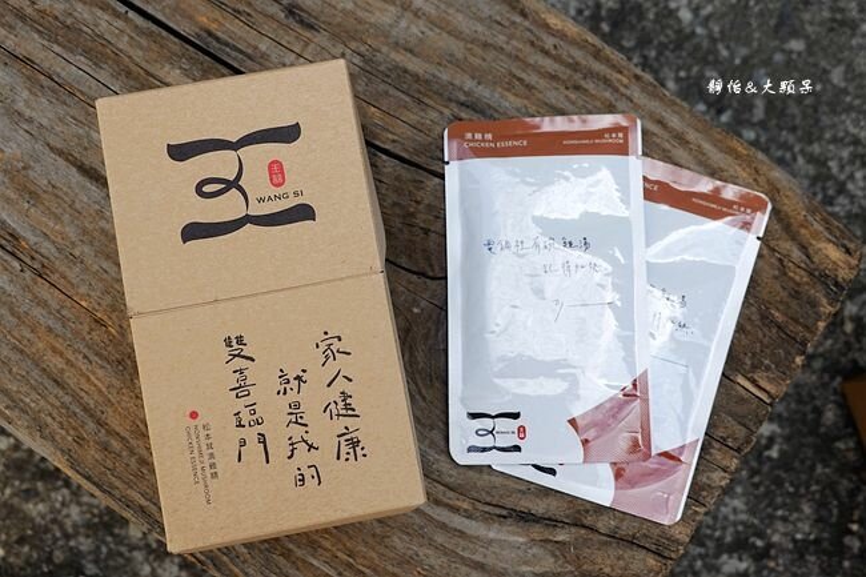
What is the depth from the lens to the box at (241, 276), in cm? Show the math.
Opposite edges: (222, 77), (297, 530)
Real size parallel to the image plane ≈ 21.5 cm
Apparent size = √((297 - 222)² + (530 - 77)²) = 459 px
Focal length ≈ 1060 px
Depth = focal length · real size / apparent size = 1060 · 21.5 / 459 = 49.7 cm
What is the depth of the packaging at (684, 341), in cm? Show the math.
Opposite edges: (691, 170), (585, 500)
Real size parallel to the image plane ≈ 17.2 cm
Apparent size = √((691 - 585)² + (500 - 170)²) = 347 px
Depth = focal length · real size / apparent size = 1060 · 17.2 / 347 = 52.5 cm
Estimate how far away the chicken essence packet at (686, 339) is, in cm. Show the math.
Opposite edges: (691, 170), (584, 500)
Real size parallel to the image plane ≈ 17.2 cm
Apparent size = √((691 - 584)² + (500 - 170)²) = 347 px
Depth = focal length · real size / apparent size = 1060 · 17.2 / 347 = 52.5 cm
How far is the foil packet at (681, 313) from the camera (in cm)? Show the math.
Opposite edges: (691, 170), (585, 500)
Real size parallel to the image plane ≈ 17.2 cm
Apparent size = √((691 - 585)² + (500 - 170)²) = 347 px
Depth = focal length · real size / apparent size = 1060 · 17.2 / 347 = 52.5 cm
